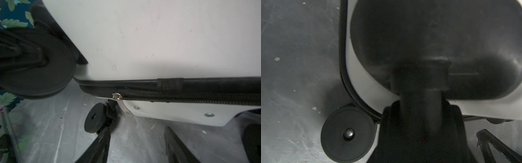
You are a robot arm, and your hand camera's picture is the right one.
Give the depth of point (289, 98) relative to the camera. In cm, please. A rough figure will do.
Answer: 24 cm
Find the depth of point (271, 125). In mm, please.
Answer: 231 mm
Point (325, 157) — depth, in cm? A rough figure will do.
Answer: 25 cm
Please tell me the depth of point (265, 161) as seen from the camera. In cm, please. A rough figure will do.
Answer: 23 cm
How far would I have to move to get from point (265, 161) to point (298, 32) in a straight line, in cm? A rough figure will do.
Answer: 14 cm
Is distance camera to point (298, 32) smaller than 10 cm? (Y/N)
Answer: N
